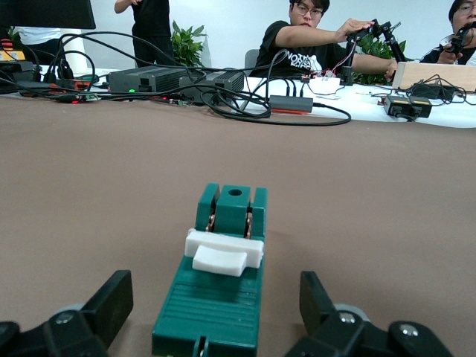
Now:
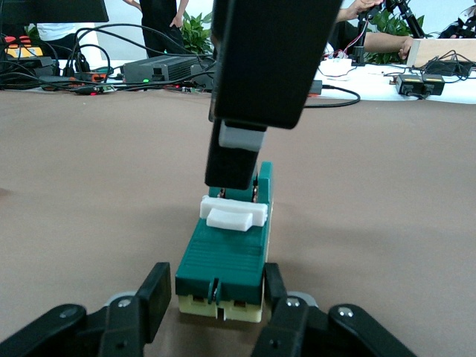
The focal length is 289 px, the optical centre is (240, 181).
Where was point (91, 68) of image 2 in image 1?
[75, 75]
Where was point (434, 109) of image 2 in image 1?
[424, 132]
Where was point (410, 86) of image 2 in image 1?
[398, 108]
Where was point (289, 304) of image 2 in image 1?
on the gripper
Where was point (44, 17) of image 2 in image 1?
[25, 20]
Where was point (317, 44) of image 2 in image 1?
moved
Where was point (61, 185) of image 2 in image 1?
[27, 204]
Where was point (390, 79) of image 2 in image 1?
[378, 99]
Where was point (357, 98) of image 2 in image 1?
[348, 117]
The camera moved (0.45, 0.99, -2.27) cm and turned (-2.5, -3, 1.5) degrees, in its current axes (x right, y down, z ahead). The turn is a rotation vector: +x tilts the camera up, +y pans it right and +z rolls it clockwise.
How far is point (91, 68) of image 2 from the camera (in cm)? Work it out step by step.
In image 1: (75, 75)
Lens distortion: small
Corrected for the turn = (75, 75) rotated by (2.5, 3, -1.5) degrees = (89, 68)
Parallax in x = 89 − 91 = -2 px, too small to triangulate
Depth ≈ 87.9 cm
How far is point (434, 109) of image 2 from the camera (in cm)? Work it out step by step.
In image 1: (424, 132)
Lens distortion: small
Corrected for the turn = (424, 132) rotated by (2.5, 3, -1.5) degrees = (446, 112)
Parallax in x = 446 − 434 = 12 px
Pixels from centre = 446 − 240 = 206 px
Depth = (focal length × move right − pixels from centre × move ahead) ÷ parallax = (289 × 0.45 − 206 × (-2.27)) ÷ 12 = (130.05 − (-467.62)) ÷ 12 = 597.67 ÷ 12 = 49.8 cm
